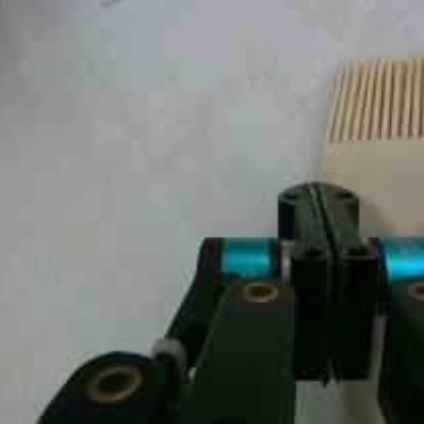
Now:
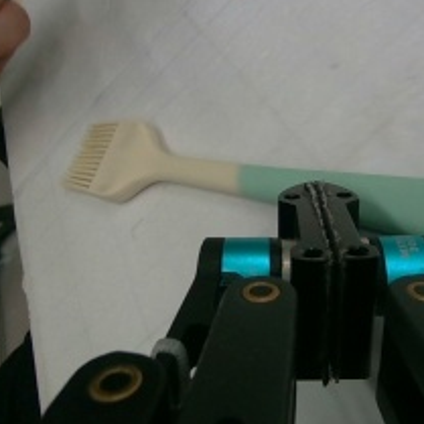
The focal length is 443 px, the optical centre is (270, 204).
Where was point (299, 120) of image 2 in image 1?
[141, 123]
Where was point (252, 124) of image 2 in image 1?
[105, 125]
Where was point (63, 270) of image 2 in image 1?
out of view
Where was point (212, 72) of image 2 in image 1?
[77, 75]
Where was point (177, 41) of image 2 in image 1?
[51, 44]
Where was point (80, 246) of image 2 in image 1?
out of view
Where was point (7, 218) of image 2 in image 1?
out of view
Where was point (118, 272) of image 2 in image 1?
out of view
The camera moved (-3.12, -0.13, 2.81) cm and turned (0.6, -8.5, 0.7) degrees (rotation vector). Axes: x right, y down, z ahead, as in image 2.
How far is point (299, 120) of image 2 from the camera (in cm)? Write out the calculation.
Same point in image 1: (141, 123)
Lens distortion: small
Without the rotation = (141, 123) rotated by (-0.6, 8.5, -0.7) degrees = (209, 131)
Parallax in x = 209 − 299 = -90 px
Pixels from centre = 209 − 270 = -61 px
Depth = (focal length × move right − pixels from centre × move ahead) ÷ parallax = (443 × (-3.12) − (-61) × 2.81) ÷ (-90) = (-1382.16 − (-171.41)) ÷ (-90) = -1210.75 ÷ (-90) = 13.5 cm
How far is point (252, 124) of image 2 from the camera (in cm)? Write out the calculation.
Same point in image 1: (105, 125)
Lens distortion: small
Without the rotation = (105, 125) rotated by (-0.6, 8.5, -0.7) degrees = (176, 135)
Parallax in x = 176 − 252 = -76 px
Pixels from centre = 176 − 270 = -94 px
Depth = (focal length × move right − pixels from centre × move ahead) ÷ parallax = (443 × (-3.12) − (-94) × 2.81) ÷ (-76) = (-1382.16 − (-264.14)) ÷ (-76) = -1118.02 ÷ (-76) = 14.7 cm
